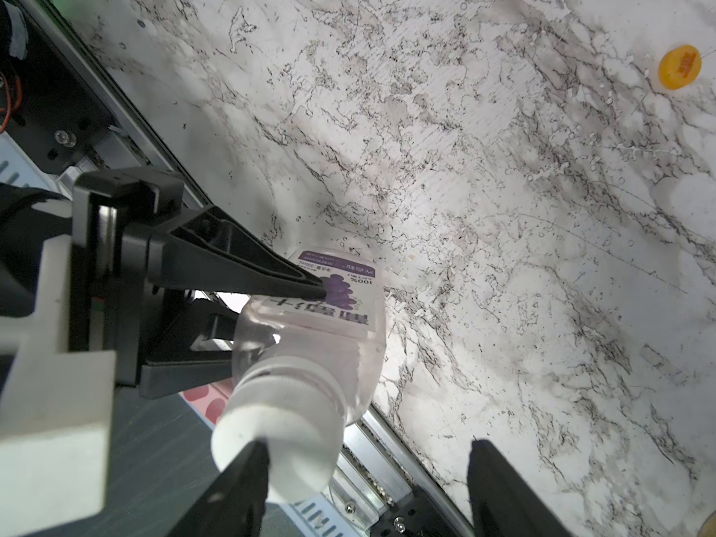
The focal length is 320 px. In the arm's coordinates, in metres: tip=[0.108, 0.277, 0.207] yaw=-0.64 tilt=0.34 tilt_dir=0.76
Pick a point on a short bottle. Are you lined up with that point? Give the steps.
Short bottle: at (318, 329)
Where the gripper would land: (369, 392)
Gap right in the picture ~ -0.023 m
Gap up in the picture ~ 0.022 m
Picture right, in the arm's axes = (cos(yaw), sin(yaw)) = (cos(-0.64), sin(-0.64)) = (0.802, -0.597)
Picture up, in the arm's axes = (-sin(yaw), cos(yaw)) = (0.597, 0.802)
Move = gap right * picture right + gap up * picture up = -0.023 * (0.802, -0.597) + 0.022 * (0.597, 0.802) = (-0.005, 0.031) m
Target = tip + move = (0.108, 0.277) + (-0.005, 0.031) = (0.103, 0.308) m
Distance to move = sqrt((-0.005)**2 + 0.031**2) = 0.031 m
Lined up (within 0.02 m)? 0.031 >= 0.02, so no
